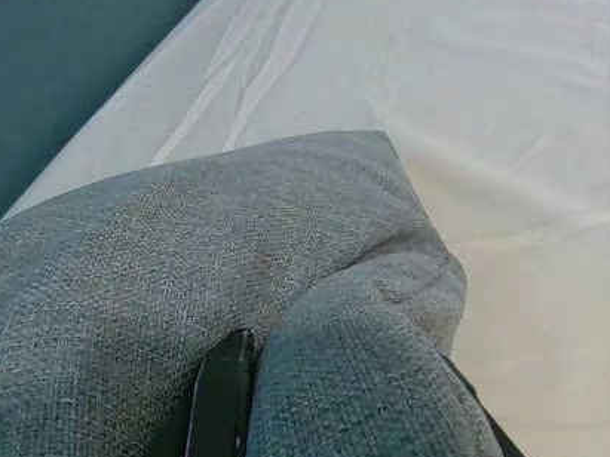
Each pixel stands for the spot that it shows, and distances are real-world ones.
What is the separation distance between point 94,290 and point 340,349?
4.5 cm

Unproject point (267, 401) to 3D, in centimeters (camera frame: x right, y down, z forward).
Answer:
(-0.5, 2.2, 7.5)

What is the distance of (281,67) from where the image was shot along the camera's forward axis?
1.616 ft

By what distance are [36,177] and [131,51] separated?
6.06 inches

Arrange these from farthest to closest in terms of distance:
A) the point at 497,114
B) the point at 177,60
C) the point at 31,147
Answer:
the point at 177,60
the point at 31,147
the point at 497,114

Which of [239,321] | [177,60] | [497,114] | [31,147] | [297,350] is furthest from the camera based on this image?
[177,60]

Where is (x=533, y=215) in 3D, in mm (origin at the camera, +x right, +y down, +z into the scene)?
(106, -5, 286)

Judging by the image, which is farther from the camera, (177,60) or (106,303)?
(177,60)

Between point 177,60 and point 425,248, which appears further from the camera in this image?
point 177,60

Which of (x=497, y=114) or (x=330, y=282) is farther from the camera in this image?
(x=497, y=114)

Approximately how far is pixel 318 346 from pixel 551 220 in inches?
9.11

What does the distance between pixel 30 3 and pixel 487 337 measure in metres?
0.385

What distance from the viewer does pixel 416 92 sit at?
408 millimetres

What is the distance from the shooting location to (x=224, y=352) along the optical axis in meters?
0.092

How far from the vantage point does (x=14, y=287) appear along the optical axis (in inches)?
4.03

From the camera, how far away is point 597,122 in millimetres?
336

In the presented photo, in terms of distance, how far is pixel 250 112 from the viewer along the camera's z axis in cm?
44.1

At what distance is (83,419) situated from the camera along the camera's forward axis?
75 millimetres

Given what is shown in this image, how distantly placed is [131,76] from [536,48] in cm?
32.0

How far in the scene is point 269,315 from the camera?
0.371 ft

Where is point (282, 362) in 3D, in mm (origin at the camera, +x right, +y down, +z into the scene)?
(-3, 18, 82)

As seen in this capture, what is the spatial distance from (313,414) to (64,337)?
1.58 inches

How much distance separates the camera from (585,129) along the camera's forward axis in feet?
1.088
